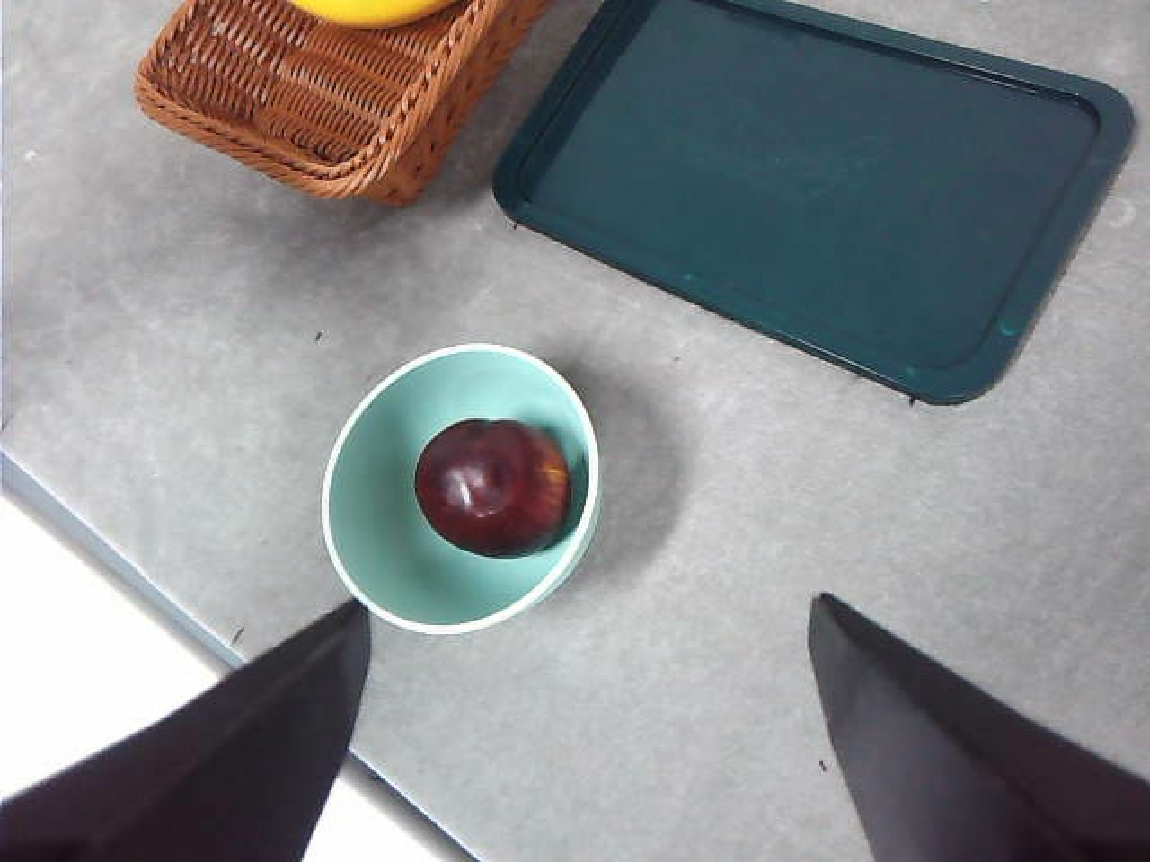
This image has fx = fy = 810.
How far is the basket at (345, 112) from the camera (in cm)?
43.9
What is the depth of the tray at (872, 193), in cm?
40.5
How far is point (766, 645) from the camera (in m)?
0.326
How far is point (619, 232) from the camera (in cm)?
40.2
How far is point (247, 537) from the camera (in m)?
0.412
